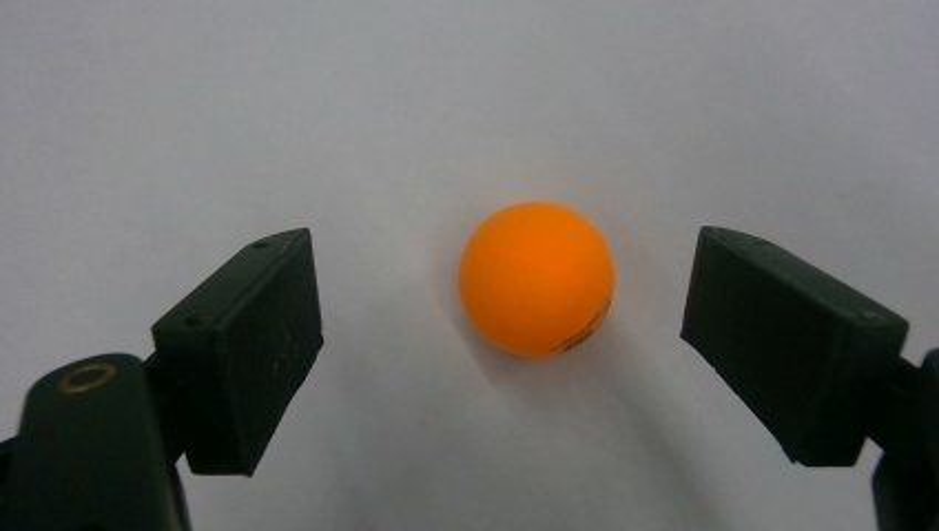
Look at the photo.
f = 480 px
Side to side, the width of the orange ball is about 3.8 cm.
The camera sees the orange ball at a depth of 11.4 cm.
